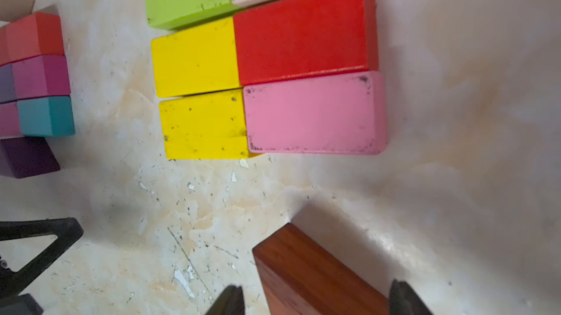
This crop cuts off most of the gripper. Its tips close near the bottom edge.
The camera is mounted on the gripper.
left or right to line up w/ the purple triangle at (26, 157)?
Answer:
left
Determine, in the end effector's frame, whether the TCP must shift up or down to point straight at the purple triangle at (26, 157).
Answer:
down
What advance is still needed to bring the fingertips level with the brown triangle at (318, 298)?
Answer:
1.3 centimeters
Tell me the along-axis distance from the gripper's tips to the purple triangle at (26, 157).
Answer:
15.0 centimeters
